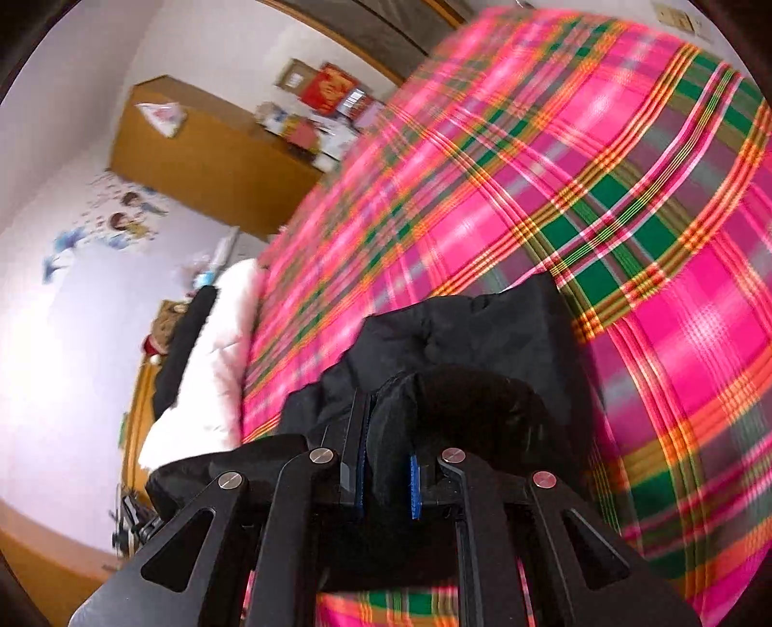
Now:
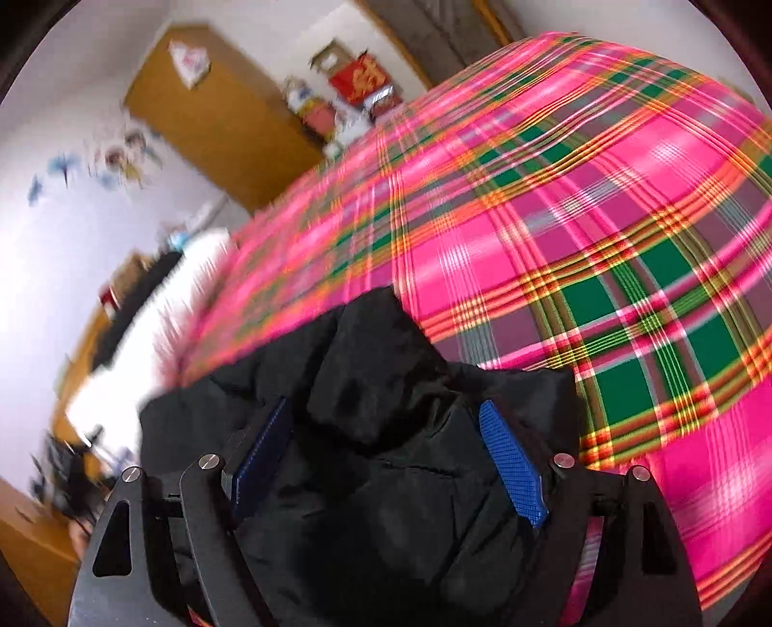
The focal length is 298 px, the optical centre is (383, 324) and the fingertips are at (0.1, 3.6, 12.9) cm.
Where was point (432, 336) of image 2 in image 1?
[462, 285]
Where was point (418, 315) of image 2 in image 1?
[447, 274]
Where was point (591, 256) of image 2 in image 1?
[556, 201]
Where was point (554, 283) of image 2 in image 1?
[534, 226]
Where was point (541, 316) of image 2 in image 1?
[530, 250]
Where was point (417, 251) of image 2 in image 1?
[434, 230]
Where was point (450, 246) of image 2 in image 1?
[457, 221]
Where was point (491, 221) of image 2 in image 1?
[483, 195]
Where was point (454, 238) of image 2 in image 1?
[459, 214]
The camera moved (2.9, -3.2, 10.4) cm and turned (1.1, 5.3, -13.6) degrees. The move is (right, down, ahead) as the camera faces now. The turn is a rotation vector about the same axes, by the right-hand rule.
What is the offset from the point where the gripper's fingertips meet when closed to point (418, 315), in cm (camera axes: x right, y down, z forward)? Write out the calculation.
Match in image 1: (447, 274)
Lens distortion: too large to triangulate
Depth by eye: about 29.1 cm
Right of the camera = (x - centre x) * depth / focal length = (418 - 383) * 29.1 / 298 = 3.4 cm
Down from the camera = (y - centre y) * depth / focal length = (315 - 324) * 29.1 / 298 = -0.9 cm
Offset = (right, down, depth) - fingertips = (3.4, -0.9, 29.1) - (0.1, 3.6, 12.9) = (3.3, -4.5, 16.2) cm
Would closing now pinch that exact spot? no
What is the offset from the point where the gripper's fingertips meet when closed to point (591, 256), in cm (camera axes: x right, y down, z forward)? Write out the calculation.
Match in image 1: (556, 201)
Lens distortion: too large to triangulate
Depth by eye: about 19.5 cm
Right of the camera: about 17.1 cm
Down from the camera: about -5.6 cm
Offset = (right, down, depth) - fingertips = (17.1, -5.6, 19.5) - (0.1, 3.6, 12.9) = (17.0, -9.2, 6.6) cm
Would closing now pinch that exact spot? no
